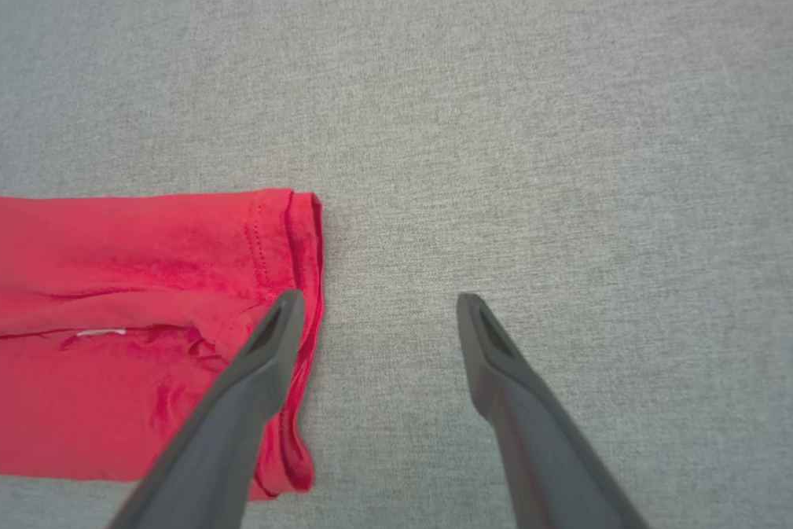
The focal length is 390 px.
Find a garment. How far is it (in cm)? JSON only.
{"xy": [64, 312], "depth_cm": 16.9}
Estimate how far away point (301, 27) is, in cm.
20.1
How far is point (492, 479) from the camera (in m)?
0.144
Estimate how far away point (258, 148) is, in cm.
18.8
